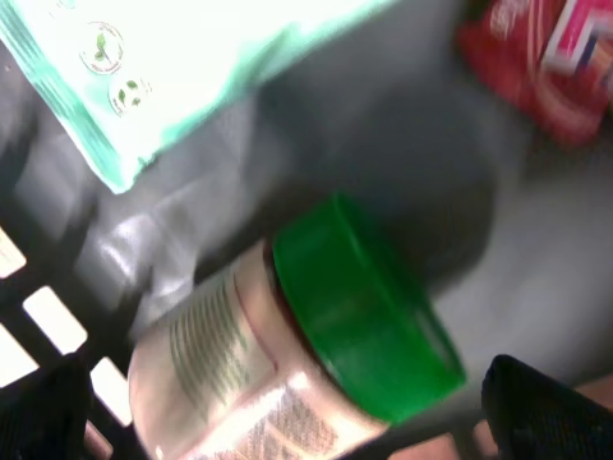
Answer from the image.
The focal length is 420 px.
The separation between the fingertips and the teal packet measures 95 mm.
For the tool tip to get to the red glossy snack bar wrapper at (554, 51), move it 78 mm right, 66 mm up and 56 mm forward.
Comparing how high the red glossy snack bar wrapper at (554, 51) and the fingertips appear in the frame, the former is higher.
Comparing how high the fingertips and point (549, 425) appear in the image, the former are higher.
